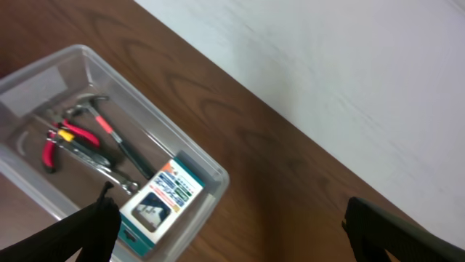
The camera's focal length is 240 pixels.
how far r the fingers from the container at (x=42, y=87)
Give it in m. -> 0.378
